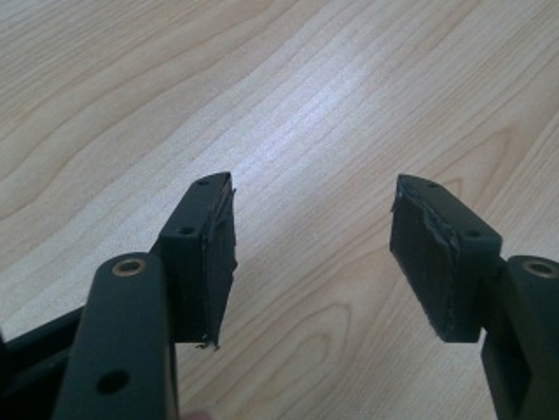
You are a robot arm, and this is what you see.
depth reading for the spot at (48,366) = 7 cm.
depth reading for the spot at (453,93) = 18 cm.
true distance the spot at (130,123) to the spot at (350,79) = 10 cm.
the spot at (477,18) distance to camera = 20 cm.
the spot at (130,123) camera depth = 16 cm.
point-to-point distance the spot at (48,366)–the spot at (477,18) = 23 cm.
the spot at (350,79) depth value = 18 cm.
